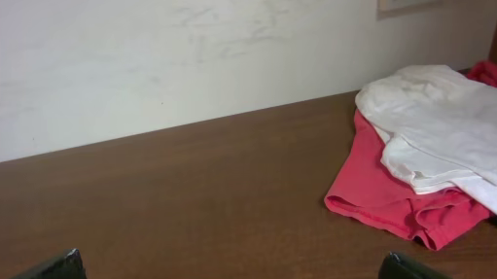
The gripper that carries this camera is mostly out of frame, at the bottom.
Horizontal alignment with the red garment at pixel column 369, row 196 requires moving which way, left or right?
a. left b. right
b

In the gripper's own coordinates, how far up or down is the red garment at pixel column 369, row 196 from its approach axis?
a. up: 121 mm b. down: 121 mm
b

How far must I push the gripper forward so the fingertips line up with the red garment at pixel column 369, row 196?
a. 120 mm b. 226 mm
b

